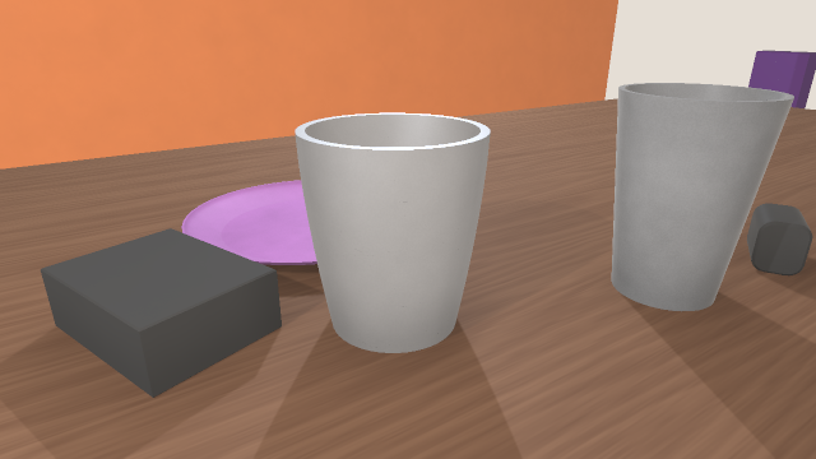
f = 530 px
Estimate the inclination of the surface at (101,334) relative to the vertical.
0°
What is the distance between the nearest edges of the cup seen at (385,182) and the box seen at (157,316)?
2.0 cm
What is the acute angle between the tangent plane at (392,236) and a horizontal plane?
84°
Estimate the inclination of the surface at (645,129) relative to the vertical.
6°
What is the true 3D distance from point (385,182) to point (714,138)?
15.7 cm
